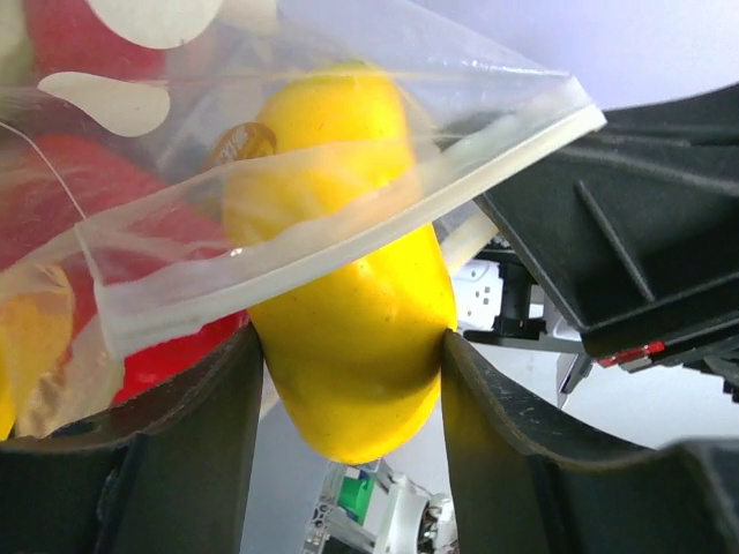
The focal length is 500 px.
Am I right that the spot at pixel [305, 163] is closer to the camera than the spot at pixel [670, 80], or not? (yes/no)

yes

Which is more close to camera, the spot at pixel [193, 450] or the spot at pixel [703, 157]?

the spot at pixel [193, 450]

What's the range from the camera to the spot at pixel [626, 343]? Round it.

around 0.15 m

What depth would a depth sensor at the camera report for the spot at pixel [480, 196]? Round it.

around 0.13 m

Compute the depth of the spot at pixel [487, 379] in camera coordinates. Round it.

around 0.10 m

